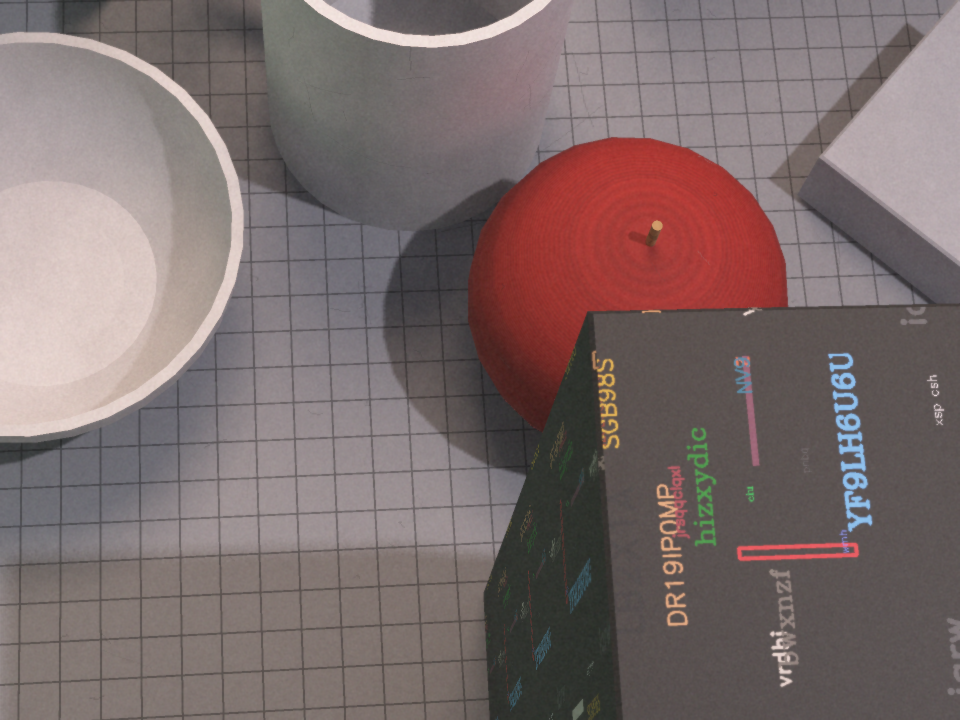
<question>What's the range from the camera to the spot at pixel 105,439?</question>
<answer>51.1 centimeters.</answer>
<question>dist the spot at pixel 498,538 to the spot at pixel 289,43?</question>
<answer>14.4 centimeters.</answer>
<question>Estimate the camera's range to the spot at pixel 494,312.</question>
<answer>47.1 centimeters.</answer>
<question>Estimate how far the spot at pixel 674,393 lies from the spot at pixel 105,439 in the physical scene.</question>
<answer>25.4 centimeters.</answer>
